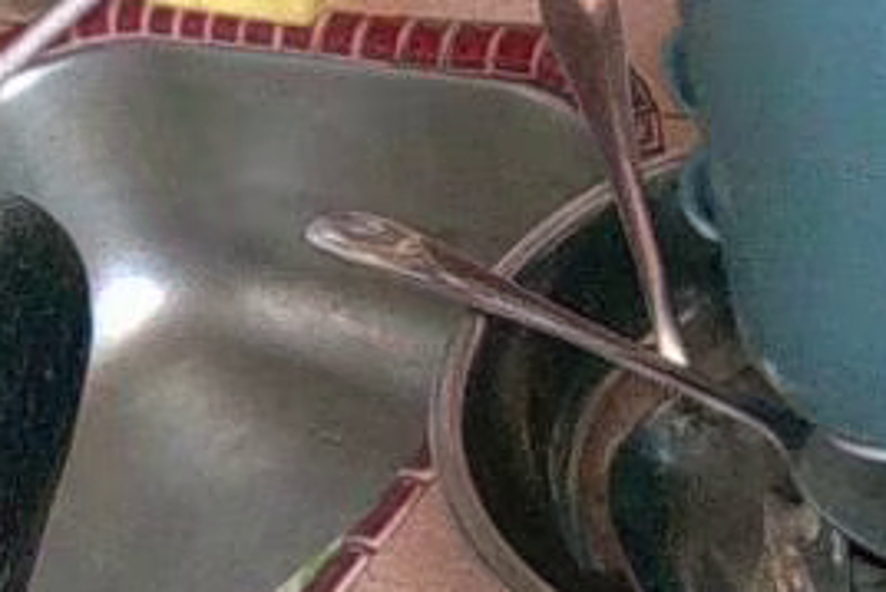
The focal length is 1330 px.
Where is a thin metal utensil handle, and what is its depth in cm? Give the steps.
Pixel: (375, 243)
Edges: (322, 219), (805, 436)
Apparent span = √((805 − 322)² + (436 − 219)²) = 530 px
True span ≈ 11.1 cm
Distance from the camera = focal length × true span ÷ apparent span = 1330 × 11.1 ÷ 530 = 27.9 cm
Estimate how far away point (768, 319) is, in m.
0.230
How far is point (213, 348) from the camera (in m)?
0.586
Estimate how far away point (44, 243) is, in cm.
9.7
